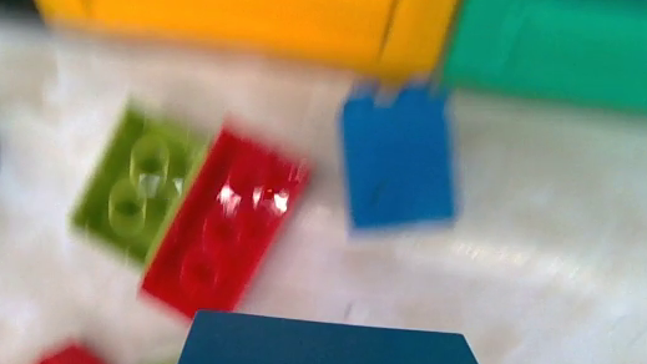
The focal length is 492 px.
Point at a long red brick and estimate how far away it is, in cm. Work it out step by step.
Location: (224, 219)
Opposite edges: (178, 313), (270, 147)
Apparent size = √((270 − 178)² + (313 − 147)²) = 190 px
True size ≈ 6.2 cm
Depth = focal length × true size / apparent size = 492 × 6.2 / 190 = 16.1 cm
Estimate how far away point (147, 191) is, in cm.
16.1
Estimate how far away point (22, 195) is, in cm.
18.9
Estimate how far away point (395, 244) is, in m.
0.175
